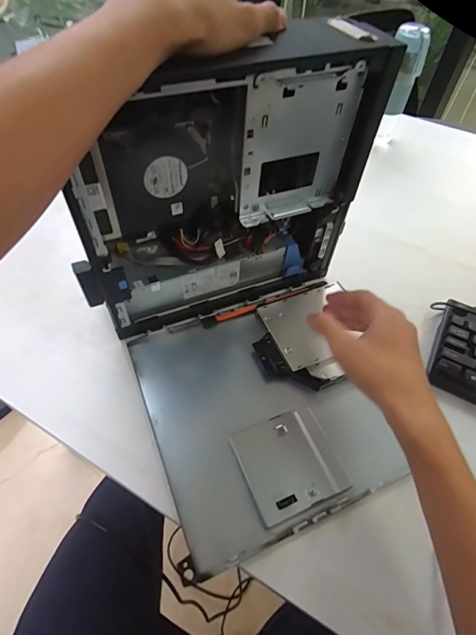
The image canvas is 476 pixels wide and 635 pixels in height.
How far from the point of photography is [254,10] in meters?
0.285

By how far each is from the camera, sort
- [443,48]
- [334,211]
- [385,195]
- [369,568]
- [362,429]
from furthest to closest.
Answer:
[443,48] > [385,195] > [334,211] > [362,429] > [369,568]

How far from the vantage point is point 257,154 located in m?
0.364

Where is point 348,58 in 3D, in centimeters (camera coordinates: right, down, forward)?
(9.5, -22.3, 31.2)

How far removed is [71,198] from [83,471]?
0.989 metres

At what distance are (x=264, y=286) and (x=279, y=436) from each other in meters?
0.211

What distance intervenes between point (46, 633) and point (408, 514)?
0.466 metres

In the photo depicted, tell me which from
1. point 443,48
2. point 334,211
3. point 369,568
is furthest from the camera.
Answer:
point 443,48

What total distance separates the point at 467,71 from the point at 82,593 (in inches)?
84.59

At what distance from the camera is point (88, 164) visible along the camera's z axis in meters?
0.303

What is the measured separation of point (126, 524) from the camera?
0.572 meters

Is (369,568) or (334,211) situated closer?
(369,568)

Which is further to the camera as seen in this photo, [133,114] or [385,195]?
[385,195]

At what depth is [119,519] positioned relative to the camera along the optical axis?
57.8cm

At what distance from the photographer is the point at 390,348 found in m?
0.282

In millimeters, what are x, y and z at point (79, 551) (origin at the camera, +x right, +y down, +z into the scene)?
(-237, 350, 543)

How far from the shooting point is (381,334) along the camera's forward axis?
0.948ft

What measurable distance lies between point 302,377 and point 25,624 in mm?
476

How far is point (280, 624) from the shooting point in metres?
0.526

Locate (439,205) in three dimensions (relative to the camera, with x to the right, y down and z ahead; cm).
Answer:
(41.8, -23.3, 75.6)

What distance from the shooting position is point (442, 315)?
19.76 inches

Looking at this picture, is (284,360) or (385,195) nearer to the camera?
(284,360)

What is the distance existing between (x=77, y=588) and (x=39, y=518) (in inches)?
24.53
